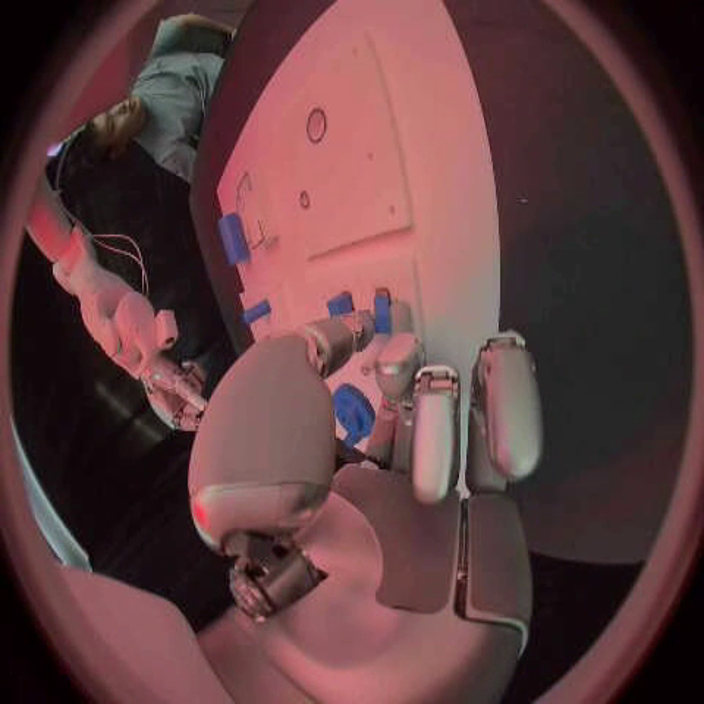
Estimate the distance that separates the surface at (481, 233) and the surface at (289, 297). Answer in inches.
8.1 inches
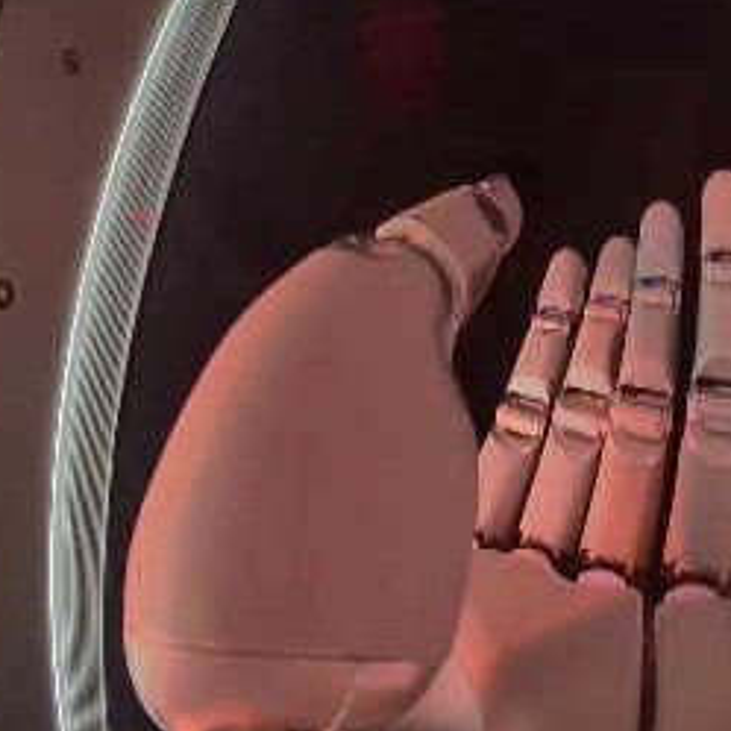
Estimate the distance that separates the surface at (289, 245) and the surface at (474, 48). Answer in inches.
19.3 inches
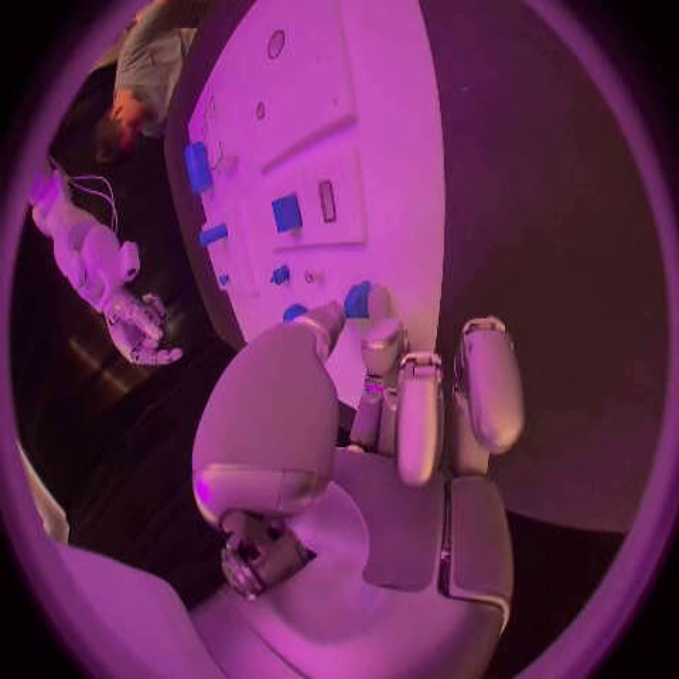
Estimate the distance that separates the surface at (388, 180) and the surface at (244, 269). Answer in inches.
8.5 inches
